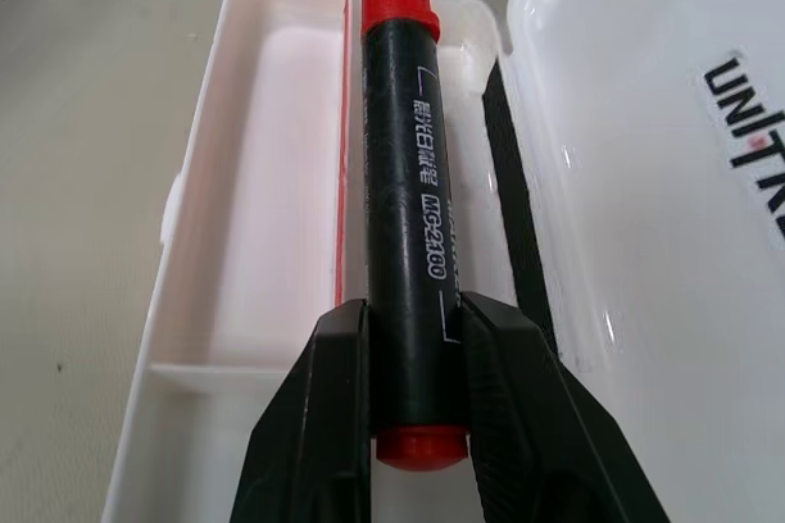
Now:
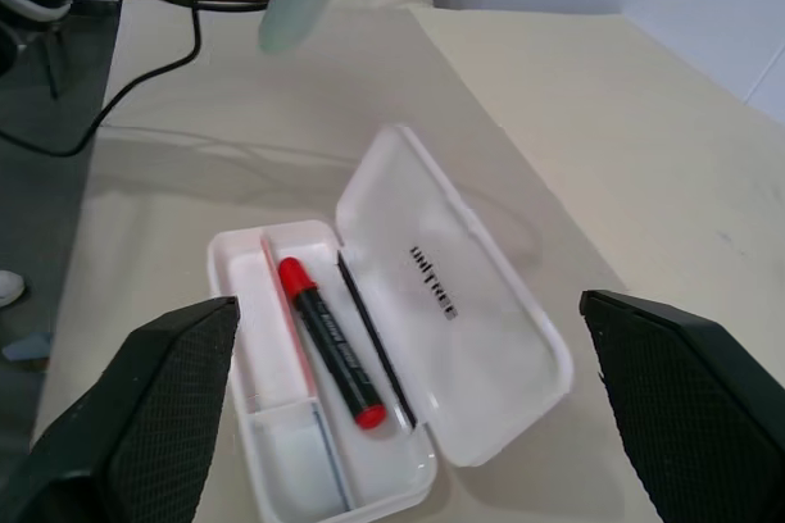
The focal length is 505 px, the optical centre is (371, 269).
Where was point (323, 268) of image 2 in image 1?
[450, 92]
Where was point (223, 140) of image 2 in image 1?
out of view
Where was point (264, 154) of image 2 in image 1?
out of view
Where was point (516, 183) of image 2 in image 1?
out of view
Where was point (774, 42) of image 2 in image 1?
out of view
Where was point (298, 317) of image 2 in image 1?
[366, 171]
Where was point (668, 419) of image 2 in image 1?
on the gripper
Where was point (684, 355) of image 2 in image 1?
on the gripper
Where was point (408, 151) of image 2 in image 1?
out of view
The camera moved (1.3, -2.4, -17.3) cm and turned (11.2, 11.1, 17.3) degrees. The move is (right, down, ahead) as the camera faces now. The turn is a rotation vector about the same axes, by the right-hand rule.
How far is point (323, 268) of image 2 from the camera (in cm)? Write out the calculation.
In image 1: (450, 92)
Lens distortion: small
Corrected for the turn = (450, 92) rotated by (-11.2, -11.1, -17.3) degrees = (312, 196)
Parallax in y = 196 - 268 = -72 px
Pixels from centre = 196 - 269 = -73 px
Depth = (focal length * move down - pixels from centre * move ahead) / parallax = (505 * (-2.4) - (-73) * (-17.3)) / (-72) = (-1212 - 1262.9) / (-72) = -2474.9 / (-72) = 34.4 cm
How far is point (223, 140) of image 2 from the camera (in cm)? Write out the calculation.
In image 1: out of view, so can't triangulate
Depth: about 43.4 cm
